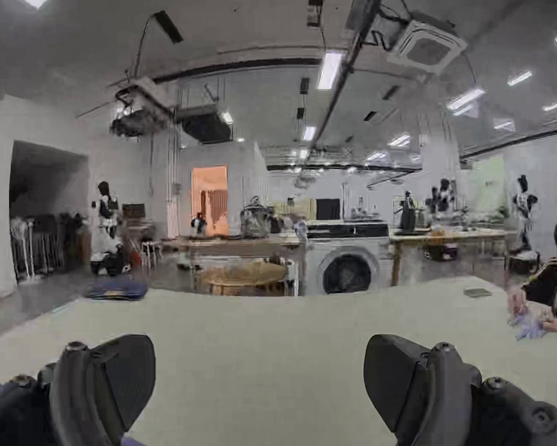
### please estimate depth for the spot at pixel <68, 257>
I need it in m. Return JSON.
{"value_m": 3.01}

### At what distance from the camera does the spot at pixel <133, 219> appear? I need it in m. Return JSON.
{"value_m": 4.58}

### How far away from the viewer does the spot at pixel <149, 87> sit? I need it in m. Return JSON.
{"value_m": 3.21}

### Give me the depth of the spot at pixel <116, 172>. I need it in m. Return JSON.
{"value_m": 4.43}

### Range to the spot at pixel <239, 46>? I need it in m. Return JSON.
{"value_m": 3.78}

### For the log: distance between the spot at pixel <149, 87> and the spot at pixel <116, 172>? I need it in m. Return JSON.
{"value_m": 2.39}

